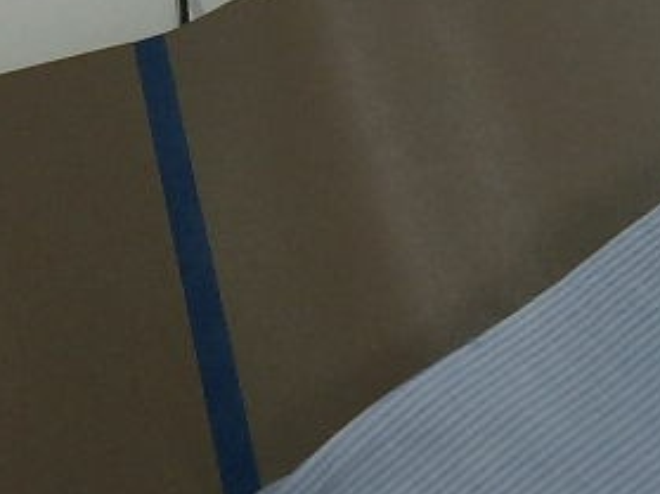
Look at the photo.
Judge whether the spot at (462, 228) lies more than 100 millimeters away from the camera. -> Yes.
Tell me how far into the scene the spot at (235, 457) sits, measured from the camera. -> Roughly 298 millimeters.
In three-dimensional space, how far apart are the spot at (339, 410) and the spot at (353, 176)? -> Roughly 71 millimeters.
Say the depth of the spot at (95, 183). -> Roughly 336 millimeters.
camera to the spot at (301, 315) distance pls -> Roughly 312 millimeters.
Would you say the spot at (507, 329) sits under 400 millimeters away from the camera? -> Yes.
Distance of the spot at (339, 410) from the lens? -> Roughly 300 millimeters.
Tell me how far it is between the spot at (235, 457) and the spot at (95, 183). -> Roughly 96 millimeters.
